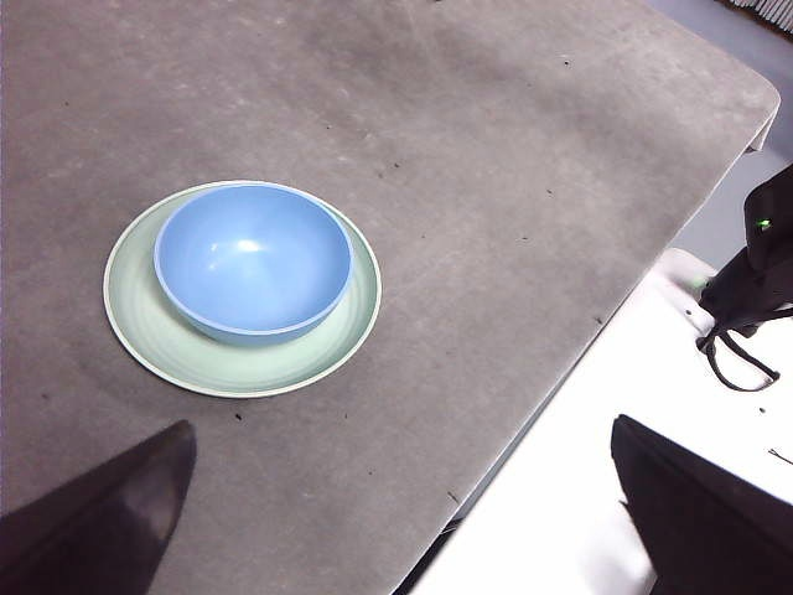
Placing a thin print of this photo face down on a lightbox and looking down through the paper, which side would the bowl at pixel (250, 260) appear on: right or left? Format: JSON
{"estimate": "right"}
To push the plate at pixel (162, 336) off the nearer of the photo's left and right edges, which side of it do I poke, left or right? Format: JSON
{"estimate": "right"}
